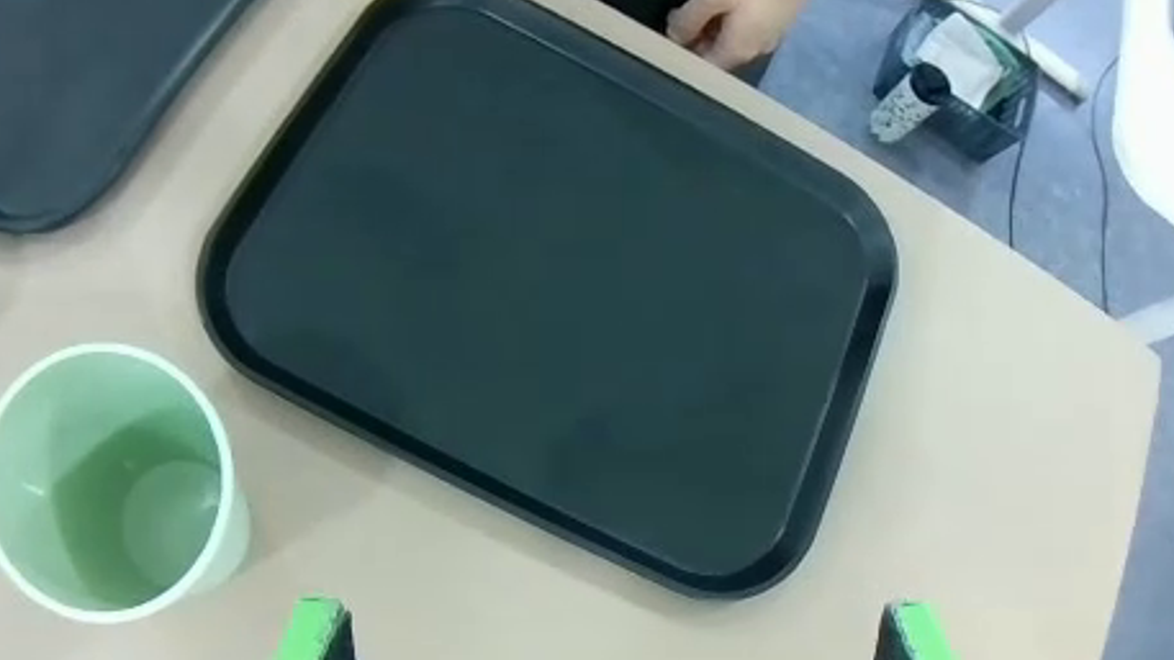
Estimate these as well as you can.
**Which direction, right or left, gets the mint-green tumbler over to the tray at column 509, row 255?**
right

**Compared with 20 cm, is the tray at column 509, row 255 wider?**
Yes.

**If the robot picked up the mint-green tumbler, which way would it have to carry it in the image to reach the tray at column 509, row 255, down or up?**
up

